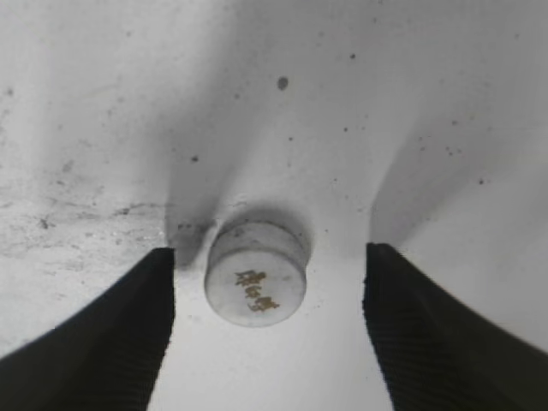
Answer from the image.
Q: Find the distance between the cap at (255, 274) and the camera.
A: About 113 mm.
Q: Lateral shift needed to align the end effector with the cap at (255, 274)?
A: 5 mm left.
